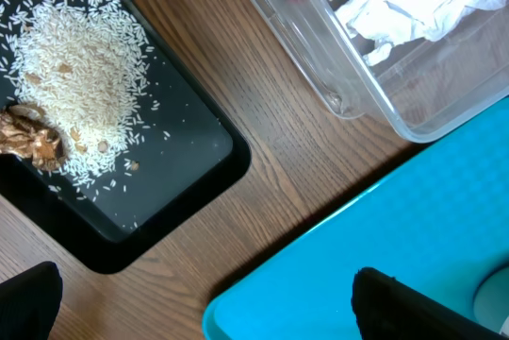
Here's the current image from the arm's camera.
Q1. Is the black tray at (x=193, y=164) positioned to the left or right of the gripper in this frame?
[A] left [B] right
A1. A

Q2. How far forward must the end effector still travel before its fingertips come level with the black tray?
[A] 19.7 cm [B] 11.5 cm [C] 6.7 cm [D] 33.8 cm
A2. A

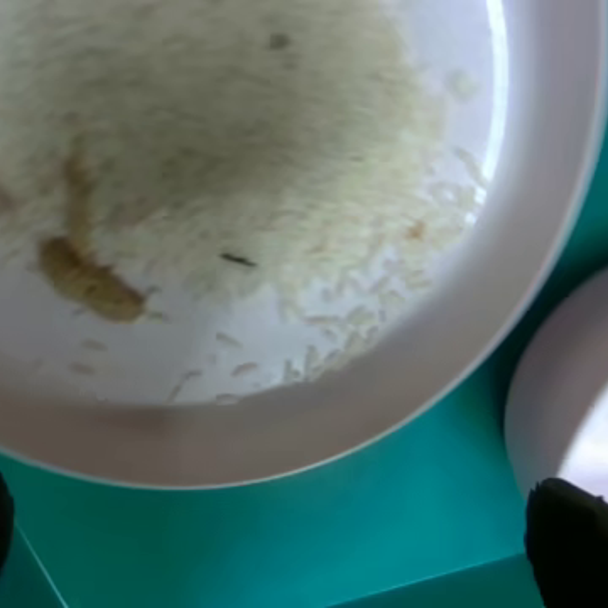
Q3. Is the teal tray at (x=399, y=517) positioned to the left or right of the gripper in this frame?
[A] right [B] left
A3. A

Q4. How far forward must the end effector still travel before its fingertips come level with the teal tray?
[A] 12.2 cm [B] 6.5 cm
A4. B

